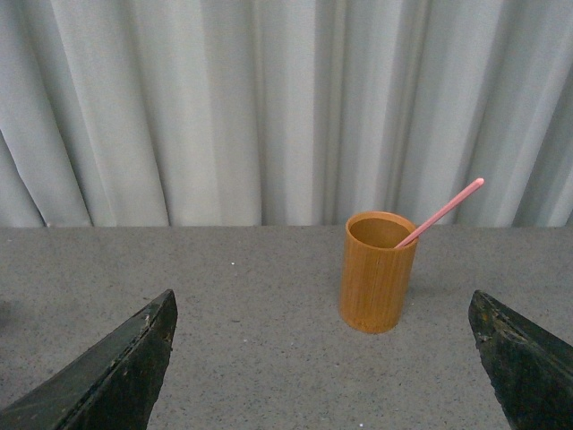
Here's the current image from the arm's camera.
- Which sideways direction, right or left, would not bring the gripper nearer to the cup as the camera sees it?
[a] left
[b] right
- a
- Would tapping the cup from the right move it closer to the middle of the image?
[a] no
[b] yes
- b
